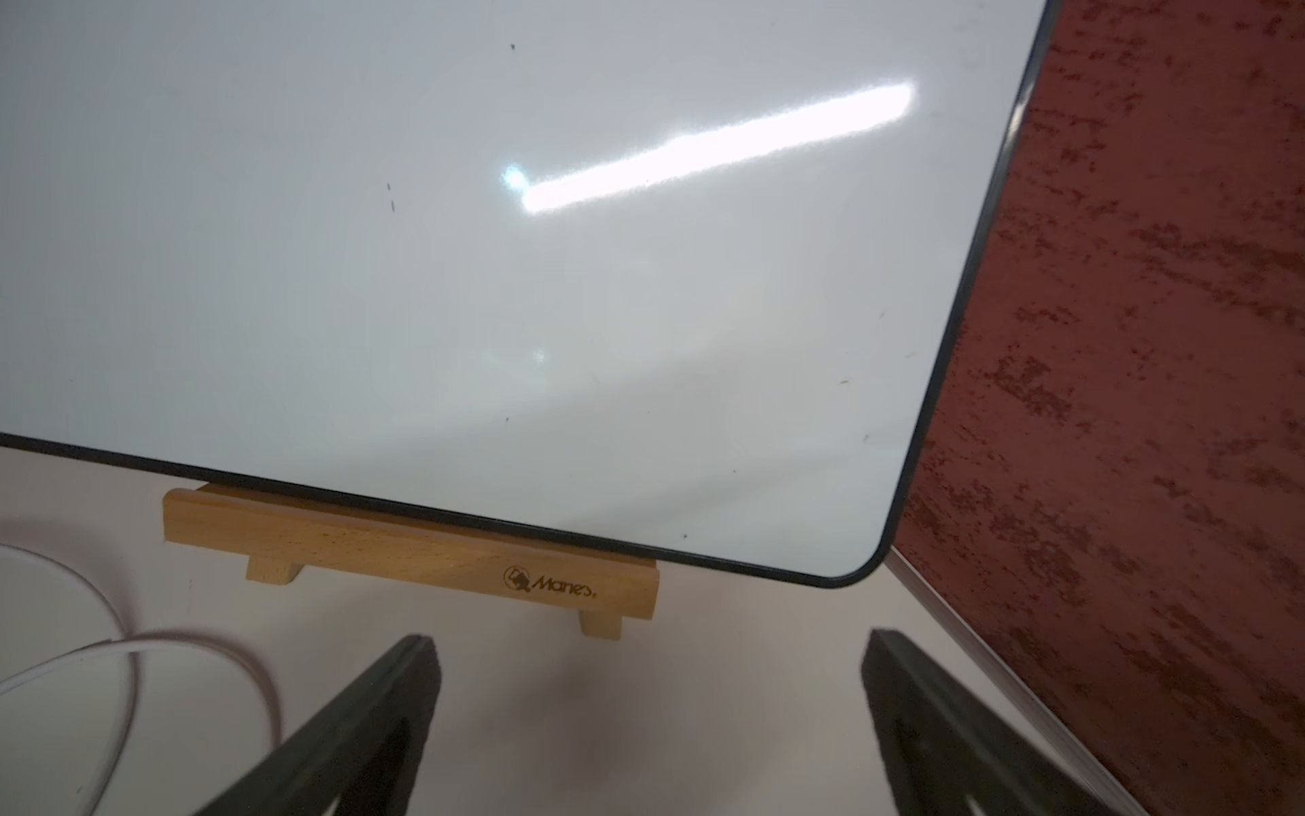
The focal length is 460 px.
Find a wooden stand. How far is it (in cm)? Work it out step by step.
Location: (395, 544)
Edges: (163, 520), (655, 604)
Apparent size = √((655 − 163)² + (604 − 520)²) = 499 px
Physical size ≈ 19.1 cm
Depth = focal length × physical size / apparent size = 460 × 19.1 / 499 = 17.6 cm
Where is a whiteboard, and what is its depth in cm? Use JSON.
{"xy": [493, 247], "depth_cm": 16.9}
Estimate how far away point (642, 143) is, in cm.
16.1
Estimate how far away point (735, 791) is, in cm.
19.0
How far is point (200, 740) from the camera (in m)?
0.171
